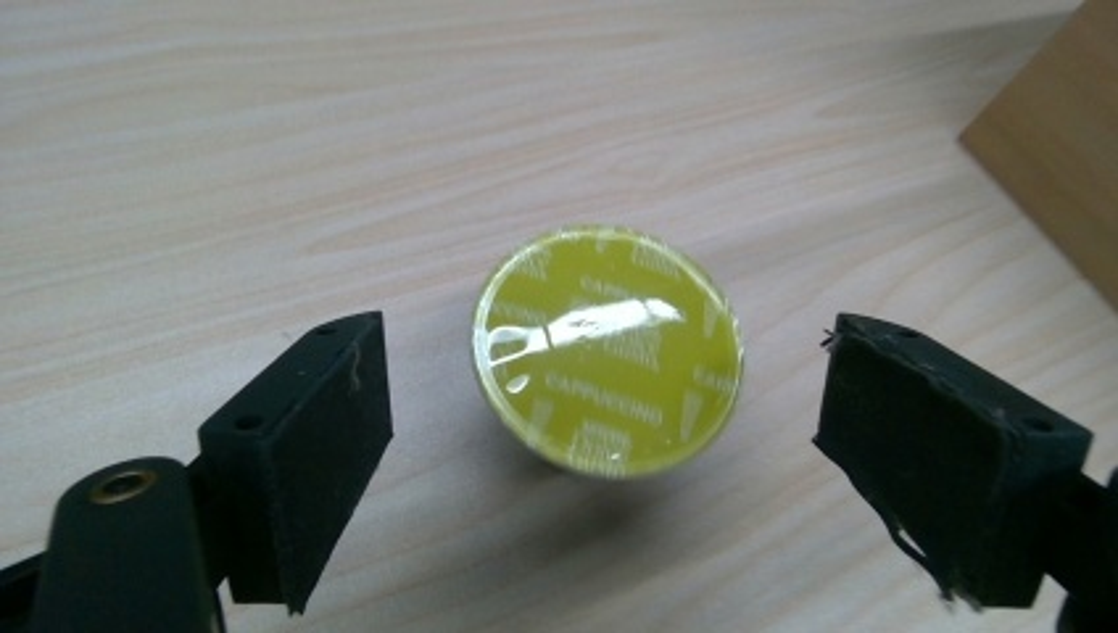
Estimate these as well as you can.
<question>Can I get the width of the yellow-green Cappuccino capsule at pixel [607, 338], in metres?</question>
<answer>around 0.048 metres</answer>
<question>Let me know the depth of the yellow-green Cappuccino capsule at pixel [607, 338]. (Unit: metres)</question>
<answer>around 0.101 metres</answer>
